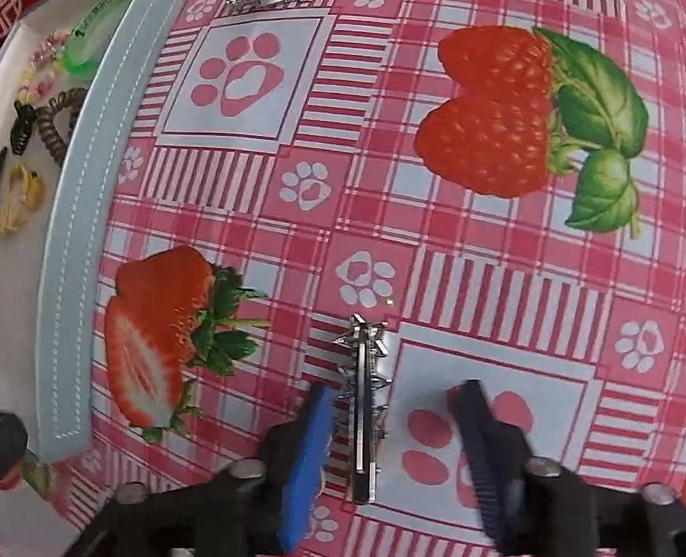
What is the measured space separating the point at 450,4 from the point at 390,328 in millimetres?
135

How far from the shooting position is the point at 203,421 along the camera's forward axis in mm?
149

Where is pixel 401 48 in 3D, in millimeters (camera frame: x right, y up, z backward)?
(21, 91, -139)

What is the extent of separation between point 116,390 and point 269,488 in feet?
0.42

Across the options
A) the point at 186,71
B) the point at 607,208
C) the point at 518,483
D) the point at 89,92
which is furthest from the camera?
the point at 186,71

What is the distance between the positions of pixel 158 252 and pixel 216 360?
5.4 centimetres

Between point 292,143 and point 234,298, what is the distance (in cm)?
6.3

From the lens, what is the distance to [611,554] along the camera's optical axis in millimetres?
98

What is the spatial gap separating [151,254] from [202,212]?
0.03 metres

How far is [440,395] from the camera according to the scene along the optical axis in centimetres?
12.4

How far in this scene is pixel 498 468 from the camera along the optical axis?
0.242 feet

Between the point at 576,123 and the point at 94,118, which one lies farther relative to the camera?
the point at 94,118

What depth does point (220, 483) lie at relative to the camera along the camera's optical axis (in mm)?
74

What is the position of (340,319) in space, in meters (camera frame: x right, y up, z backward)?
(-0.001, -0.014, -0.135)

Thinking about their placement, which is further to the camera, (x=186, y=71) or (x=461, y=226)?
(x=186, y=71)

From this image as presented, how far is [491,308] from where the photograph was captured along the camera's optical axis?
12.2 centimetres

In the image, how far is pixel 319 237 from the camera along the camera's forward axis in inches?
5.50

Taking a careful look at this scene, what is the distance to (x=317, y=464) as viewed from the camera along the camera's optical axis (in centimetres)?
9.1

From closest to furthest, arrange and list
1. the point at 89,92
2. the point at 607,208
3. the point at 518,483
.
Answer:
the point at 518,483
the point at 607,208
the point at 89,92

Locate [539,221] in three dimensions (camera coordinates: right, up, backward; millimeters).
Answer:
(64, 20, -119)

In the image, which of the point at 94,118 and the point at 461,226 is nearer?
the point at 461,226

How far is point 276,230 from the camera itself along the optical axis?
0.474 feet

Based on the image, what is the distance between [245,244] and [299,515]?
0.10m
